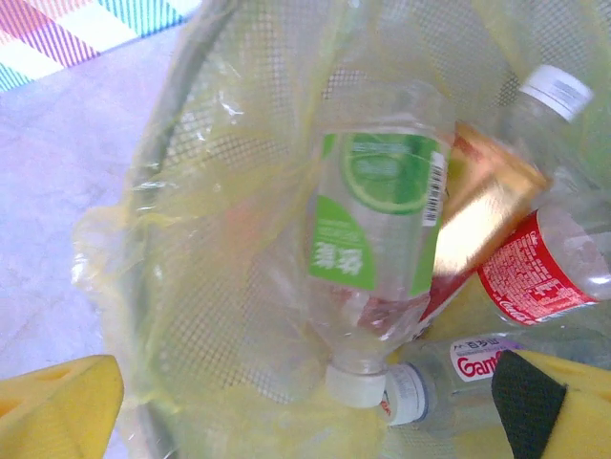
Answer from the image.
How should the gripper move laterally to back off from the bottle at <387, 133>: to the right or to the left?
left
Is a 10 cm forward movement of the gripper going to overshoot the white cap at <357, 391> with the fingertips? Answer yes or no.
yes
Determine whether the white cap at <357, 391> lies to the left or right of the gripper fingers in image coordinates.
right
Ignoring left and right, is the white cap at <357, 391> up or down from the bottle at <387, 133> in the picture?
down
